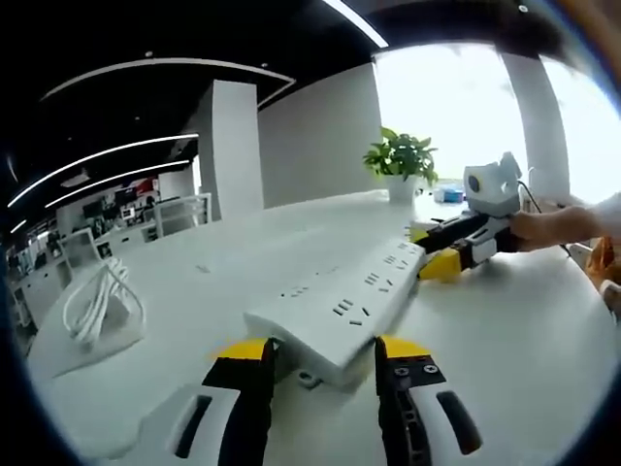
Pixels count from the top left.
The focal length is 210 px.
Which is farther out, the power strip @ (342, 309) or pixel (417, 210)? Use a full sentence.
Between the power strip @ (342, 309) and pixel (417, 210), the object deeper in the scene is pixel (417, 210).
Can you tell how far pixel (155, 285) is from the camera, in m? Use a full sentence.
From the lens, pixel (155, 285) is about 0.244 m away.
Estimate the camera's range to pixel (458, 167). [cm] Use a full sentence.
Seen from the camera, pixel (458, 167) lies at a depth of 164.4 cm.
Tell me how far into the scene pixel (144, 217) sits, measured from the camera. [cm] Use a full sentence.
From the viewpoint of this photo, pixel (144, 217) is 243.3 cm away.
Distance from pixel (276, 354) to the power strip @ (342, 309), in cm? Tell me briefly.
Straight-line distance, the power strip @ (342, 309) to pixel (276, 354): 5.0 cm.
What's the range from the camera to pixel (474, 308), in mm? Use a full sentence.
Pixel (474, 308) appears at a camera distance of 140 mm.
